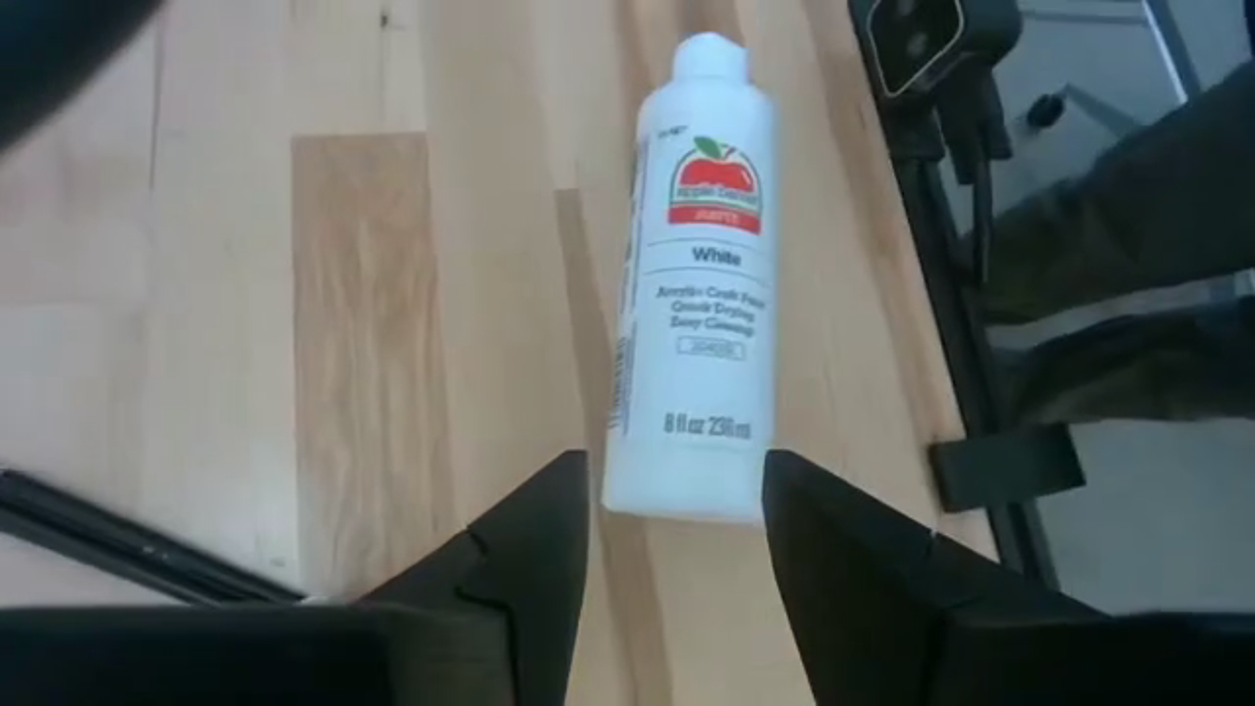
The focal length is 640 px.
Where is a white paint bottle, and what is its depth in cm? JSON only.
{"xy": [691, 295], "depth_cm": 18.0}
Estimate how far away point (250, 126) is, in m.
0.221
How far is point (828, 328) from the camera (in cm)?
24.0
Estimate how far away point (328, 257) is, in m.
0.213
